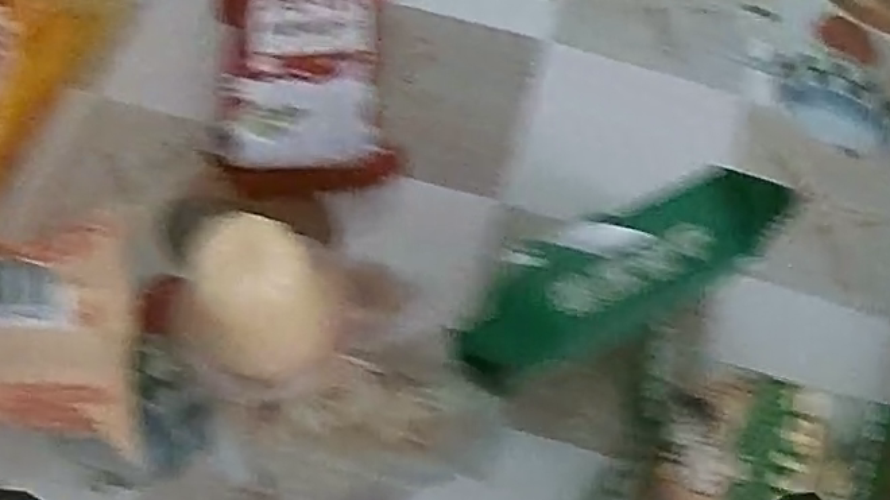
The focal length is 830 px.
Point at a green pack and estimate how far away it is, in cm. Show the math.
Location: (588, 289)
Edges: (600, 216), (647, 328)
Apparent size = √((647 − 600)² + (328 − 216)²) = 121 px
True size ≈ 2.7 cm
Depth = focal length × true size / apparent size = 830 × 2.7 / 121 = 18.5 cm
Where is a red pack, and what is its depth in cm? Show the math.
Location: (304, 20)
Edges: (222, 72), (380, 73)
Apparent size = √((380 − 222)² + (73 − 72)²) = 158 px
True size ≈ 4.4 cm
Depth = focal length × true size / apparent size = 830 × 4.4 / 158 = 23.1 cm
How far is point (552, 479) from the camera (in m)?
0.20
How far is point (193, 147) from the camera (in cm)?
24.1
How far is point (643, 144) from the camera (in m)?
0.24
